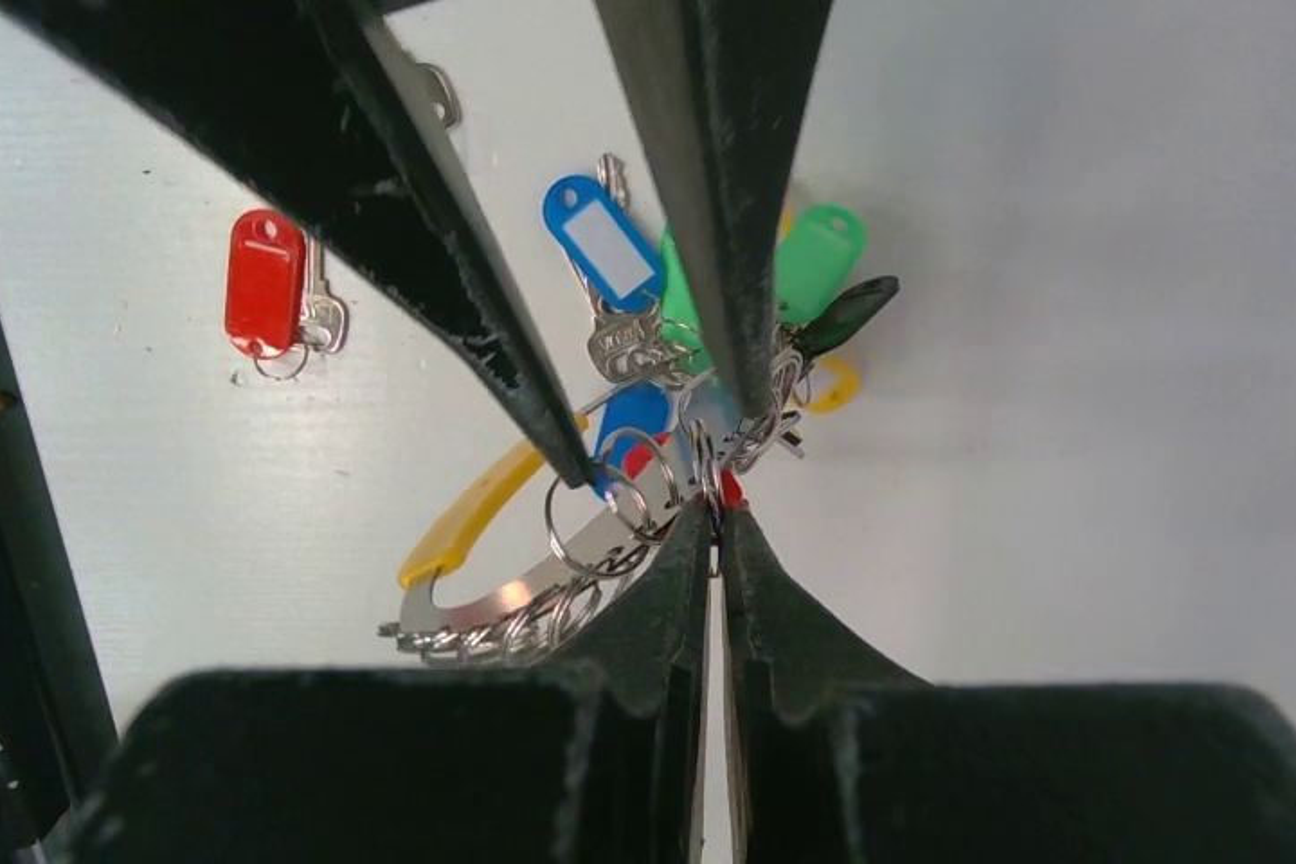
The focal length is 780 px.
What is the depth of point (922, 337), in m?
0.279
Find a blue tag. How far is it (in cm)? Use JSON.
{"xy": [609, 251], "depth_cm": 25.4}
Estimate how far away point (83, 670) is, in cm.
30.8
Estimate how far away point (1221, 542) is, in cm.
32.1
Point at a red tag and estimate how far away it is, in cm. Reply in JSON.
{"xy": [265, 274], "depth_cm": 24.8}
